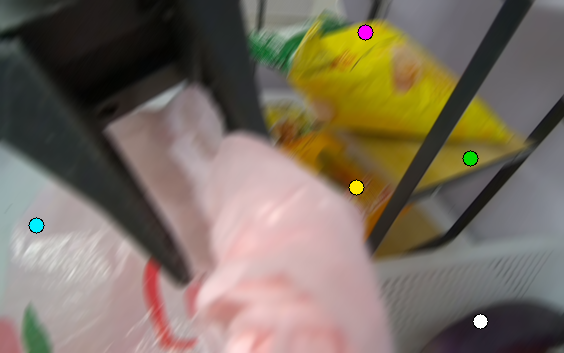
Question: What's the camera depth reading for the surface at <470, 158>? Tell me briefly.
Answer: The surface at <470, 158> sits about 28.4 cm away.

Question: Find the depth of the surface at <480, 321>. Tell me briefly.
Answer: 32.6 cm.

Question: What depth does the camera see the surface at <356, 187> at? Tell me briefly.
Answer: Roughly 37.0 cm.

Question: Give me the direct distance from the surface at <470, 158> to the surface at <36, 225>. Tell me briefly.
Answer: That's roughly 33.6 cm.

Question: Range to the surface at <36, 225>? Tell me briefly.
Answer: About 15.5 cm from the camera.

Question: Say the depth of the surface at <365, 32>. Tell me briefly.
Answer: It's about 31.2 cm away.

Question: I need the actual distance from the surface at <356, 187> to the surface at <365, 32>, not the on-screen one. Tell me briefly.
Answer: It's about 16.5 cm.

